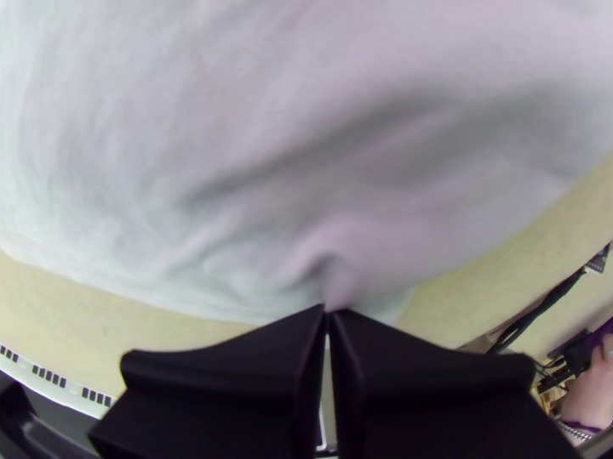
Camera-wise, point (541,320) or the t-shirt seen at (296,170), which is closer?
t-shirt seen at (296,170)
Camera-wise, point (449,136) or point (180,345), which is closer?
point (449,136)
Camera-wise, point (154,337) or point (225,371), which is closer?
point (225,371)
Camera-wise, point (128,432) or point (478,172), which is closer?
point (128,432)
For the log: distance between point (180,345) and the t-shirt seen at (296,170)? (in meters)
0.12
